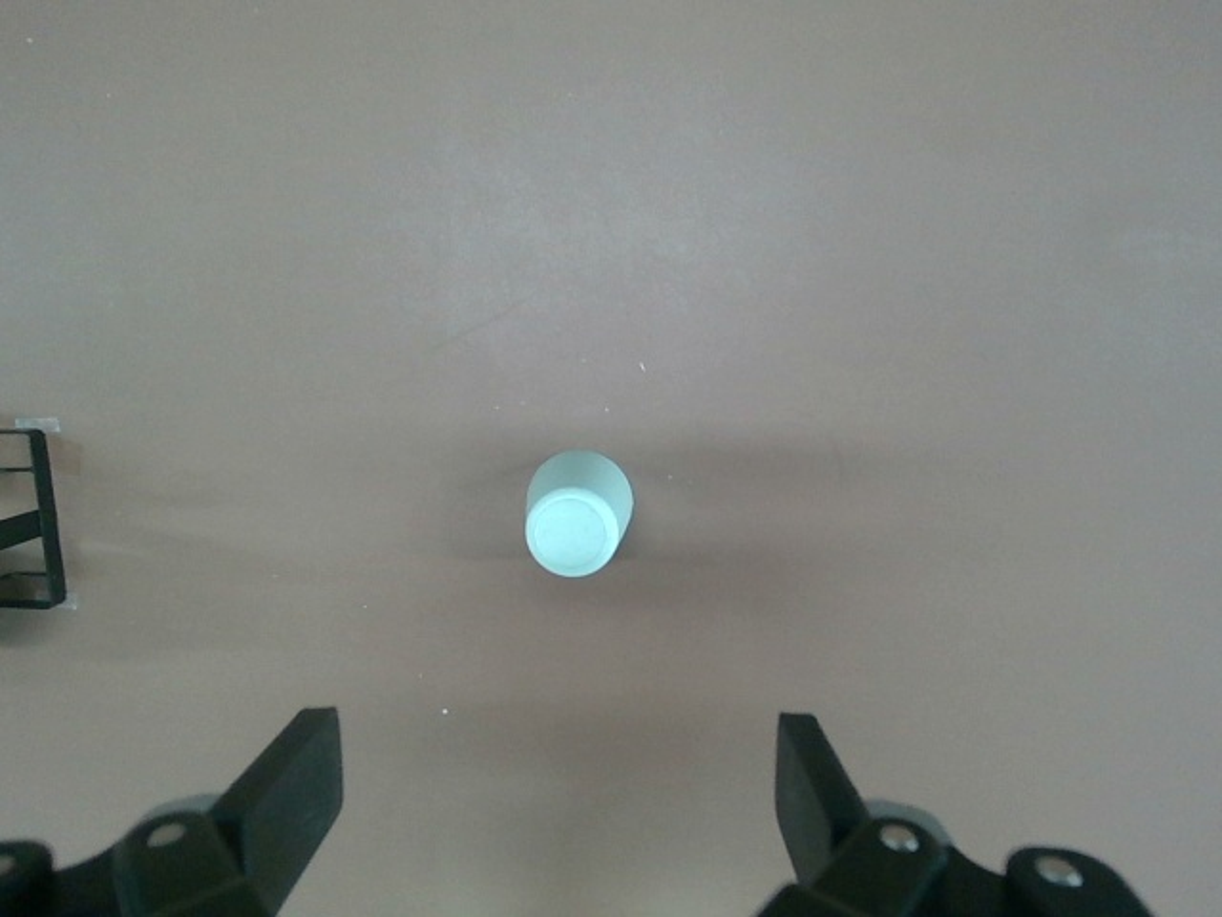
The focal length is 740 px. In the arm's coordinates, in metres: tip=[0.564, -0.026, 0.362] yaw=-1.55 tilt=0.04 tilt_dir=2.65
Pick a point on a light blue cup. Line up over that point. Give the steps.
Light blue cup: at (579, 495)
Going straight down, the gripper lands at: (603, 483)
Offset right in the image: about -0.014 m
Offset up in the image: about -0.003 m
Image right, in the arm's axes = (cos(yaw), sin(yaw)) = (cos(-1.55), sin(-1.55)) = (0.021, -1.000)
Image up, in the arm's axes = (-sin(yaw), cos(yaw)) = (1.000, 0.021)
Move = offset right * image right + offset up * image up = -0.014 * (0.021, -1.000) + (-0.003) * (1.000, 0.021) = (-0.003, 0.014) m
Target = tip + move = (0.564, -0.026) + (-0.003, 0.014) = (0.561, -0.012) m
Distance to move = sqrt((-0.003)^2 + 0.014^2) = 0.014 m
Lined up before moving (within 0.02 m)? 0.014 < 0.02, so yes
